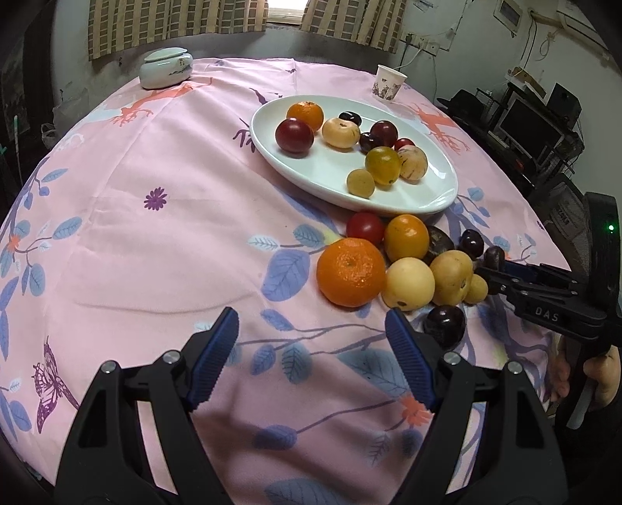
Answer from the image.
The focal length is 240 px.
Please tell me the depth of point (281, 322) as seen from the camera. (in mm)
142 mm.
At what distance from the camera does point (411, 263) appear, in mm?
151 mm.
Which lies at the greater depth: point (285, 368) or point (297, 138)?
Point (297, 138).
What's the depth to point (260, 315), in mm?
143 mm.
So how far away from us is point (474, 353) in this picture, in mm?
147 mm.
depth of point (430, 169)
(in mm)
281 mm.
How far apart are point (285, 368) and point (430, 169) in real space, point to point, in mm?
292 mm.
